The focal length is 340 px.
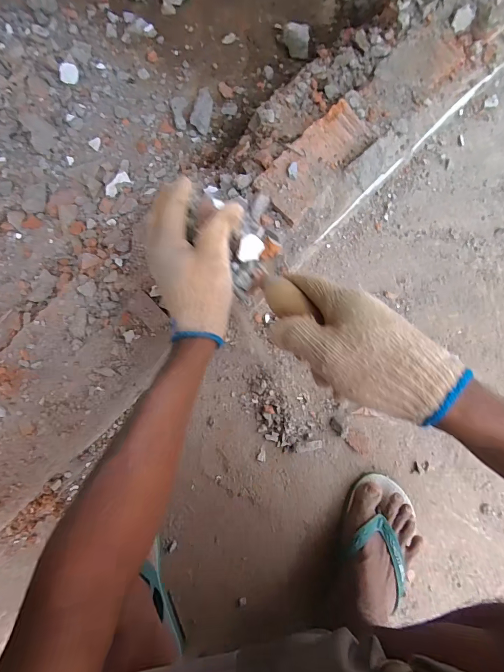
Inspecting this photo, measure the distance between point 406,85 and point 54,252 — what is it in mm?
610

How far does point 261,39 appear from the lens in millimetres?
629

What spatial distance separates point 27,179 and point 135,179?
7.15 inches

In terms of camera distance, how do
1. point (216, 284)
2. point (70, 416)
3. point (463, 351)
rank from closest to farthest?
point (216, 284) → point (70, 416) → point (463, 351)

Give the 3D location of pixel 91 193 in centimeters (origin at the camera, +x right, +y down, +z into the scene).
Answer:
(-27.3, -24.3, 57.3)

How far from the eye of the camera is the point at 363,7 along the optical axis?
24.72 inches

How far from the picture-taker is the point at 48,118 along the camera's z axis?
0.591 meters

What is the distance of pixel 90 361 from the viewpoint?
1.544ft

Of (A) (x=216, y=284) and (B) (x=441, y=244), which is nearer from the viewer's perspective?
(A) (x=216, y=284)

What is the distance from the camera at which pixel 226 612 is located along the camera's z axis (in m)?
0.498

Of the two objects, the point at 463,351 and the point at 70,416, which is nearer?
the point at 70,416

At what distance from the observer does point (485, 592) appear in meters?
0.499

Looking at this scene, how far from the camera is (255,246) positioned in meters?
0.351

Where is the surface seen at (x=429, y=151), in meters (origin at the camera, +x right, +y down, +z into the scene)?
(0.313, -0.325, 0.594)

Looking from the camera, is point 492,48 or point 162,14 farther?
point 162,14

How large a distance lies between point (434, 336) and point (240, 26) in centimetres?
67.2

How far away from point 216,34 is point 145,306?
0.555m

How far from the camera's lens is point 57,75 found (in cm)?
59.2

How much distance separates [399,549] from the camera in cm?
46.7

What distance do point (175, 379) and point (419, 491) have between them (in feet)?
1.460

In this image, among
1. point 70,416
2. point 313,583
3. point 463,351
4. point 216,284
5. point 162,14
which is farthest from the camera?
point 162,14

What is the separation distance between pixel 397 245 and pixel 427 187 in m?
0.118

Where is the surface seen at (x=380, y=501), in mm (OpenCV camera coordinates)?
(190, 244, 498)
